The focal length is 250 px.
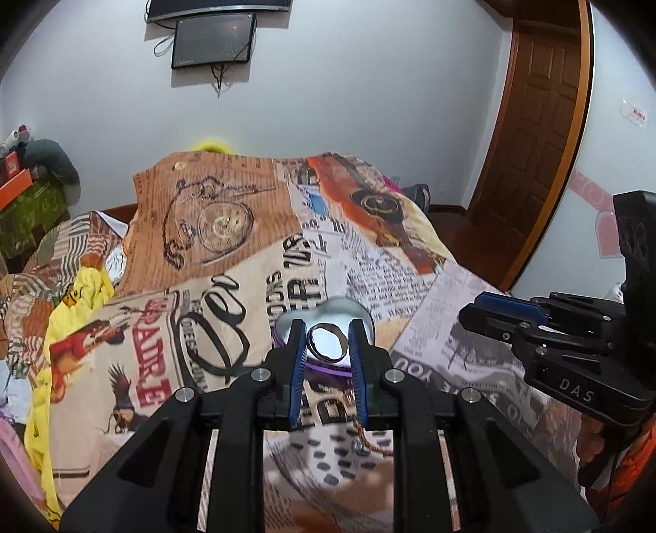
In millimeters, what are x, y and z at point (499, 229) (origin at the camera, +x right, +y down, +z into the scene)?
(1387, -284, 1701)

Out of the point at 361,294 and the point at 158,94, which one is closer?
the point at 361,294

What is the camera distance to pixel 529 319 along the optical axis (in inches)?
4.84

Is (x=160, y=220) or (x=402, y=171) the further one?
(x=402, y=171)

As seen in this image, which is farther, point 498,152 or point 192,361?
point 498,152

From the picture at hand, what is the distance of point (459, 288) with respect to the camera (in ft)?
1.149

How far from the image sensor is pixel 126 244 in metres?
0.457

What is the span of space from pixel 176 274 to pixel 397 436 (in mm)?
487

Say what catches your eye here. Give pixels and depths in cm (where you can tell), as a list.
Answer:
- wooden door [545, 122]
- purple heart-shaped tin [361, 311]: 26.4 cm
- silver ring [326, 343]
- red thread bracelet [377, 449]

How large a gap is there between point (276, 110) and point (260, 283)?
3.936ft

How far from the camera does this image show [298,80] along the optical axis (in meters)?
1.068

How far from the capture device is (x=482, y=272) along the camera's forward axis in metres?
1.489

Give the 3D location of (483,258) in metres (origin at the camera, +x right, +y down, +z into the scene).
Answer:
(1.141, -0.046, 1.616)

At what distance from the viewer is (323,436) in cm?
16.6

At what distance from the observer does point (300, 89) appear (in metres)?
1.107

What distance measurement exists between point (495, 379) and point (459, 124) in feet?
6.471

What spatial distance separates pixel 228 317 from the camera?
284mm
